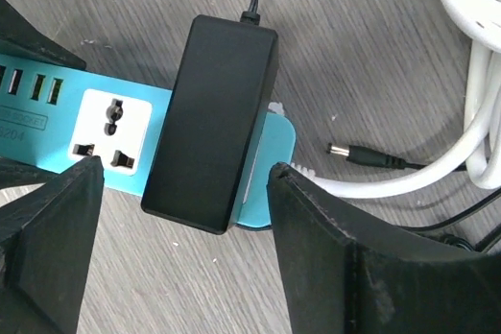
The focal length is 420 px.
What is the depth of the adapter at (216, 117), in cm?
14.5
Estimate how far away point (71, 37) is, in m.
0.225
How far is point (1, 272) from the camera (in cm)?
7.1
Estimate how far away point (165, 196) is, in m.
0.143
